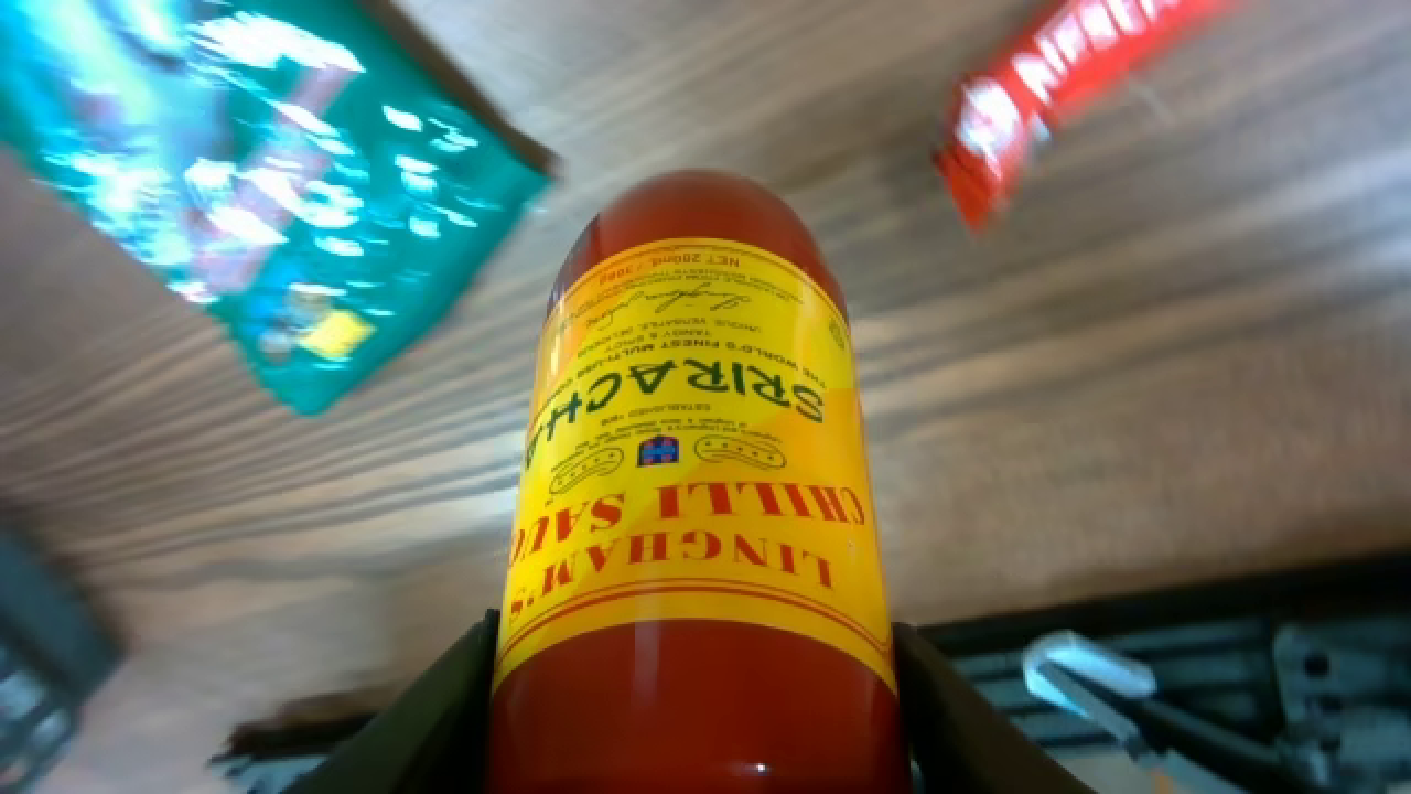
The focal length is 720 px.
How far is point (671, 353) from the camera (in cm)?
9.7
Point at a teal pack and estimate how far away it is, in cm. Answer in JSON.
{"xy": [237, 124], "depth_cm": 21.3}
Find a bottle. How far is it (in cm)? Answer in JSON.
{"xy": [693, 653], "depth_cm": 7.1}
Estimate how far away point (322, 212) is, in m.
0.220
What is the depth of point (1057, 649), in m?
0.238
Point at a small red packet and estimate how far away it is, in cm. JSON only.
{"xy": [1094, 36], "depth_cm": 16.2}
